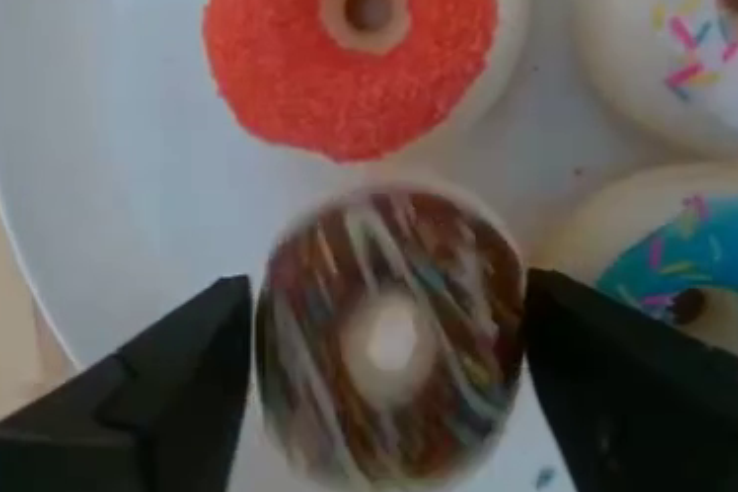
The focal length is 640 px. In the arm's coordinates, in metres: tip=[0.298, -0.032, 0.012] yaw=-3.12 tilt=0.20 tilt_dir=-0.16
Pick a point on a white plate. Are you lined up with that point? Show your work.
White plate: at (148, 200)
Going straight down, the gripper lands at: (382, 287)
Offset right in the image ≈ -0.045 m
Offset up in the image ≈ 0.011 m
Image right, in the arm's axes = (cos(yaw), sin(yaw)) = (cos(-3.12), sin(-3.12)) = (-1.000, -0.022)
Image up, in the arm's axes = (-sin(yaw), cos(yaw)) = (0.022, -1.000)
Move = offset right * image right + offset up * image up = -0.045 * (-1.000, -0.022) + 0.011 * (0.022, -1.000) = (0.045, -0.010) m
Target = tip + move = (0.298, -0.032) + (0.045, -0.010) = (0.343, -0.042) m
Distance to move = sqrt(0.045^2 + (-0.010)^2) = 0.046 m
Lined up (within 0.02 m)? 0.046 >= 0.02, so no
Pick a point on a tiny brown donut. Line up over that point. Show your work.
Tiny brown donut: at (389, 309)
Going straight down, the gripper lands at: (382, 287)
Offset right in the image ≈ 0.003 m
Offset up in the image ≈ 0.007 m (measured parallel to the ground, though from here the point appears below the landing spot)
Image right, in the arm's axes = (cos(yaw), sin(yaw)) = (cos(-3.12), sin(-3.12)) = (-1.000, -0.022)
Image up, in the arm's axes = (-sin(yaw), cos(yaw)) = (0.022, -1.000)
Move = offset right * image right + offset up * image up = 0.003 * (-1.000, -0.022) + 0.007 * (0.022, -1.000) = (-0.003, -0.007) m
Target = tip + move = (0.298, -0.032) + (-0.003, -0.007) = (0.295, -0.039) m
Distance to move = sqrt((-0.003)^2 + (-0.007)^2) = 0.008 m
Lined up before the move (within 0.02 m)? 0.008 < 0.02, so yes
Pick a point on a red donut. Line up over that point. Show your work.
Red donut: at (368, 10)
Going straight down, the gripper lands at: (382, 287)
Offset right in the image ≈ -0.003 m
Offset up in the image ≈ 0.046 m
Image right, in the arm's axes = (cos(yaw), sin(yaw)) = (cos(-3.12), sin(-3.12)) = (-1.000, -0.022)
Image up, in the arm's axes = (-sin(yaw), cos(yaw)) = (0.022, -1.000)
Move = offset right * image right + offset up * image up = -0.003 * (-1.000, -0.022) + 0.046 * (0.022, -1.000) = (0.004, -0.046) m
Target = tip + move = (0.298, -0.032) + (0.004, -0.046) = (0.302, -0.078) m
Distance to move = sqrt(0.004^2 + (-0.046)^2) = 0.046 m
Lined up before the move (within 0.02 m)? 0.046 >= 0.02, so no
